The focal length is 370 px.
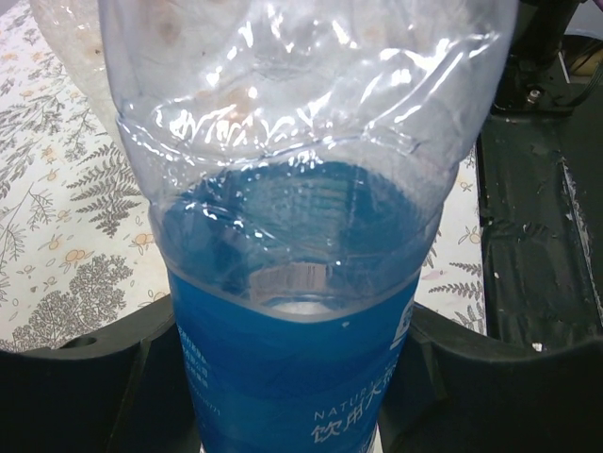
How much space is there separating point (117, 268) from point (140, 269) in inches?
0.82

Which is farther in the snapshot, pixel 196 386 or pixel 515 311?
pixel 515 311

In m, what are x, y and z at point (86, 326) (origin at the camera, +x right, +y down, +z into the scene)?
(-0.154, 0.071, 0.272)

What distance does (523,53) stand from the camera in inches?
14.44

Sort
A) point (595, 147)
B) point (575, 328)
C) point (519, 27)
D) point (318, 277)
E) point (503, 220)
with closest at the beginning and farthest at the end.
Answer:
point (318, 277) < point (575, 328) < point (503, 220) < point (595, 147) < point (519, 27)

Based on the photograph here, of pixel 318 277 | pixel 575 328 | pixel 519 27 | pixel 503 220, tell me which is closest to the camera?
pixel 318 277

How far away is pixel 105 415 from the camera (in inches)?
2.38

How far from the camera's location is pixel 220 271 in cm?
6.4

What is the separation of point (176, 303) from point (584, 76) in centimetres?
46.4

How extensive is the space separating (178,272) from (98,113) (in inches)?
16.52

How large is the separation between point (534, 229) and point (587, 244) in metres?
0.03

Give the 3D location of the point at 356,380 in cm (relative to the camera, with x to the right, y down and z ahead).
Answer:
(1.2, 3.0, 7.3)

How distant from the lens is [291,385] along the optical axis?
0.07 m

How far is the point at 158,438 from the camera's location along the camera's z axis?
3.12 inches

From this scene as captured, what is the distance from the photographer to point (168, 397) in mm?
83

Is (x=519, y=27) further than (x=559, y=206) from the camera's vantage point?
Yes

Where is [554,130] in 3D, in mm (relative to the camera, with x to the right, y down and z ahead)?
(235, -89, 330)

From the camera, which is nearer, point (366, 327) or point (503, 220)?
point (366, 327)

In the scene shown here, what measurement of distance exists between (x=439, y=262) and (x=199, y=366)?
0.23 metres

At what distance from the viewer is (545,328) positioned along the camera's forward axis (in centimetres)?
23.9

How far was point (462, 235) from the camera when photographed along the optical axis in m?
0.28

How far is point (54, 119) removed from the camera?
419 millimetres

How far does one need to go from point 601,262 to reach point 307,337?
28.8 centimetres
